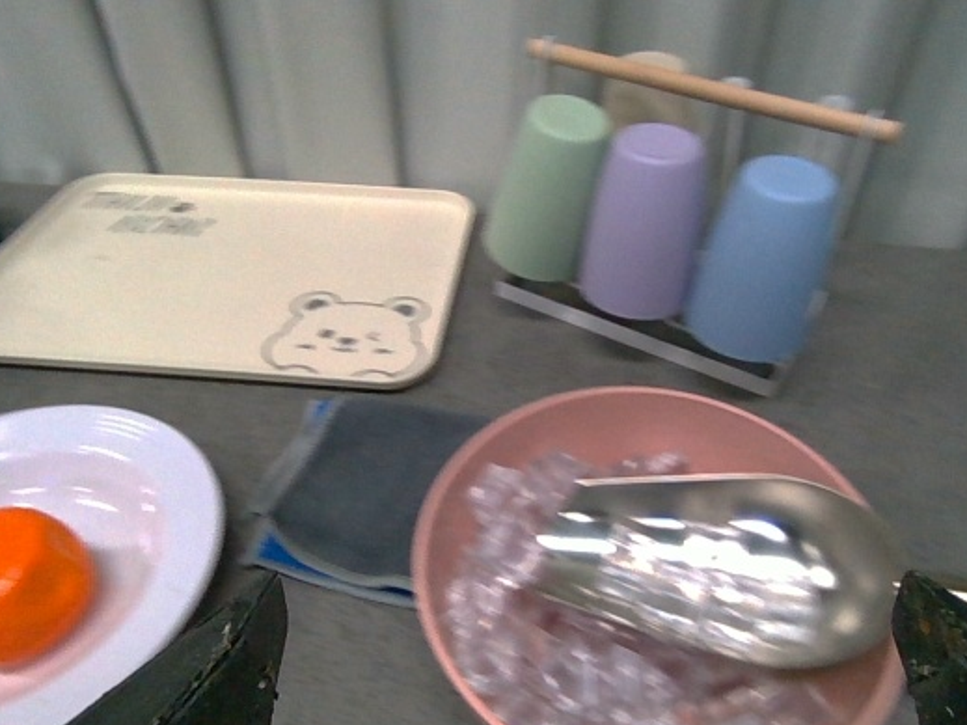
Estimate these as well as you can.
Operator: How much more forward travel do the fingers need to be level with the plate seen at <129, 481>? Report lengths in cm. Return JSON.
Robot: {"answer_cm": 28.2}
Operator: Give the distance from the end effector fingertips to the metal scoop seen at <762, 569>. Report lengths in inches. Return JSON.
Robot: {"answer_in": 9.2}
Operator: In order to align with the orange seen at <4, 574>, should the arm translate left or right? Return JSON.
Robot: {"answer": "left"}
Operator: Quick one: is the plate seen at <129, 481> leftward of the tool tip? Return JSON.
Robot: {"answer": true}
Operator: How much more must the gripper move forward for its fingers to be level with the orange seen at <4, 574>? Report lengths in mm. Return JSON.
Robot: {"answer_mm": 185}
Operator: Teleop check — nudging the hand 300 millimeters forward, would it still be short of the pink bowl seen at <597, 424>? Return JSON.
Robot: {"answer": false}
